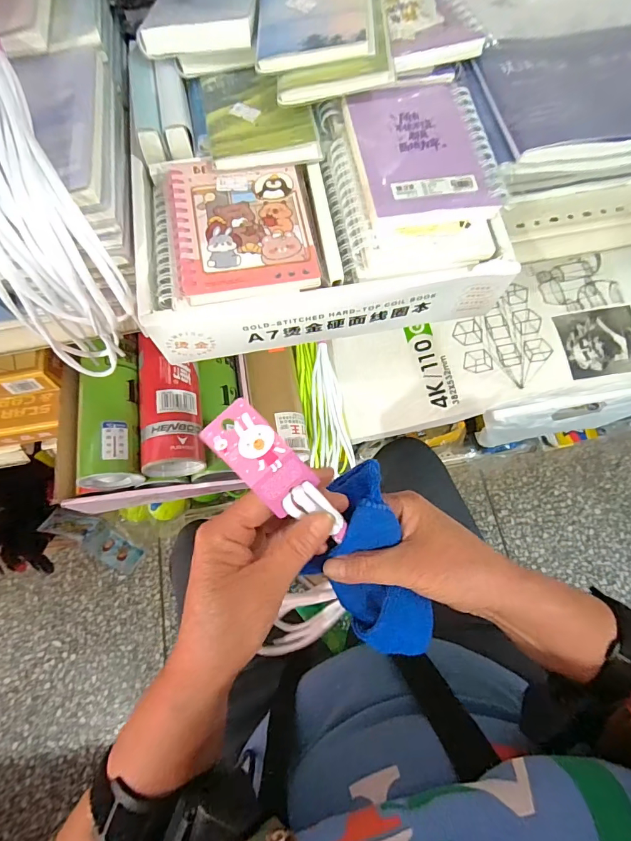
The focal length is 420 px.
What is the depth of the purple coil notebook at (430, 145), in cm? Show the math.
Endpoints: (404, 85), (438, 225)
Physical size ≈ 10.0 cm
Size in the image = √((438 − 404)² + (225 − 85)²) = 144 px
Distance from the camera = focal length × physical size ÷ size in the image = 420 × 10.0 ÷ 144 = 29.2 cm
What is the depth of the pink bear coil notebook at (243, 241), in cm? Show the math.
Endpoints: (171, 233), (312, 233)
Physical size ≈ 9.7 cm
Size in the image = 312 − 171 = 141 px
Distance from the camera = focal length × physical size ÷ size in the image = 420 × 9.7 ÷ 141 = 28.9 cm
